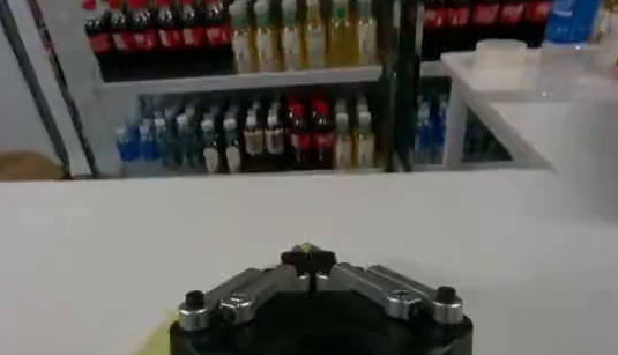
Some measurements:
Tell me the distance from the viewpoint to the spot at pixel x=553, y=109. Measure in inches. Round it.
approximately 24 in

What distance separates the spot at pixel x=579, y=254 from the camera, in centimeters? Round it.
approximately 32 cm

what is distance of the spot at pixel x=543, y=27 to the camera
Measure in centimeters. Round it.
approximately 106 cm

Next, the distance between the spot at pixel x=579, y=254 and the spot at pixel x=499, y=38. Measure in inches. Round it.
approximately 37 in

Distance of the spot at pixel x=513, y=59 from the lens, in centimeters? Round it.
approximately 78 cm

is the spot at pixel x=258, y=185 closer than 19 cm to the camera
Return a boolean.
false

